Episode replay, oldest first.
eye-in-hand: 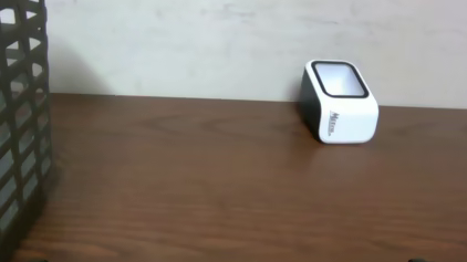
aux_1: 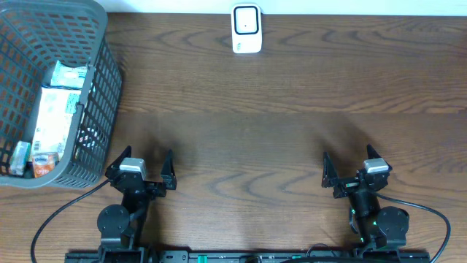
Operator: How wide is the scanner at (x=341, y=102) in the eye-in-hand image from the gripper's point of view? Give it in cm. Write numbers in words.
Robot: twelve centimetres
